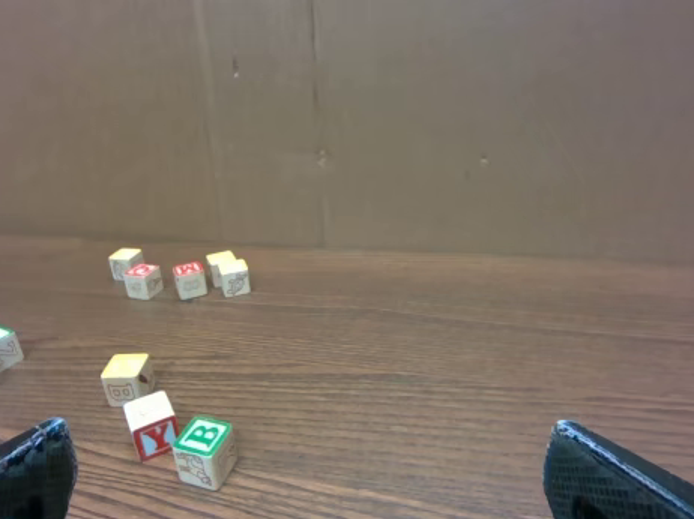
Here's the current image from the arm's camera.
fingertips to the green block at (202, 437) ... 0.24 m
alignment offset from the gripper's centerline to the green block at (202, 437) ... 0.07 m left, then 0.16 m down
